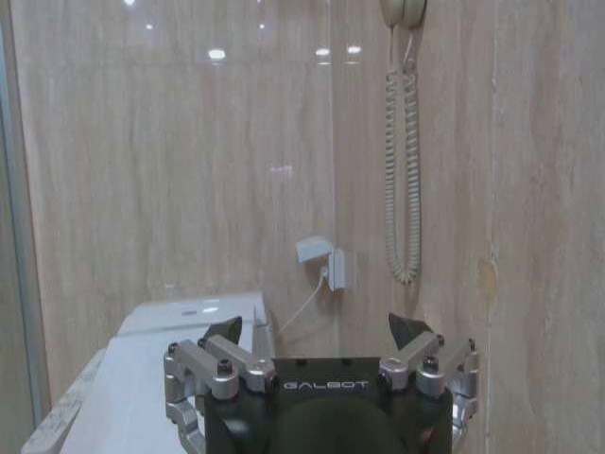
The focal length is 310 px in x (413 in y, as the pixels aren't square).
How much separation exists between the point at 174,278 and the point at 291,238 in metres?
0.415

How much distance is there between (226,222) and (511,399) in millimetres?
909

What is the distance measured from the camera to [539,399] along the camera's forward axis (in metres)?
0.275

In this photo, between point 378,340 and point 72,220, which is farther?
point 72,220

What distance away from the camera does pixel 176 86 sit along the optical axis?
102.5 centimetres

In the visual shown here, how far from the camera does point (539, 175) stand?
259 millimetres

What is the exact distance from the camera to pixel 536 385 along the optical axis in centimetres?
27.8

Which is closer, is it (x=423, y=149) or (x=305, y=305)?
(x=423, y=149)

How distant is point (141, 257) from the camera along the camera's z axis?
1030 millimetres

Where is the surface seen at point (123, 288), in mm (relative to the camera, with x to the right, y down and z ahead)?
(-612, 139, 1025)

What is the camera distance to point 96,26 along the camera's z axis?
98.9 cm

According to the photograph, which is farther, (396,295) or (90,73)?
(90,73)

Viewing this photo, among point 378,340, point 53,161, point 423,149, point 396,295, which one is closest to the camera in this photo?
point 423,149

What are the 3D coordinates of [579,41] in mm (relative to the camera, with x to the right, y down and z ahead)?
(191, -100, 212)

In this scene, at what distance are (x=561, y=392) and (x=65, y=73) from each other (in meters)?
1.319

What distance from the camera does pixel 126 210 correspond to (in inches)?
40.06

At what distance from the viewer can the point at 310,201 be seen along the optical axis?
3.579 feet

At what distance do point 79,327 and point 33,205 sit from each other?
32.9 centimetres

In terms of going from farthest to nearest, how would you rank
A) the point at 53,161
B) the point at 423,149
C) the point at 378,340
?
the point at 53,161 → the point at 378,340 → the point at 423,149

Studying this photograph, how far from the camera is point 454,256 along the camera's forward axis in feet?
1.294

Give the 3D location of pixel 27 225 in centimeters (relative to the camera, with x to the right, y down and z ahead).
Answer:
(-89.1, -1.8, 97.6)

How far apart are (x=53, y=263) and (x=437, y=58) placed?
118.6 centimetres

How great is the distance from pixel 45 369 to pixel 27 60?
74.9 cm
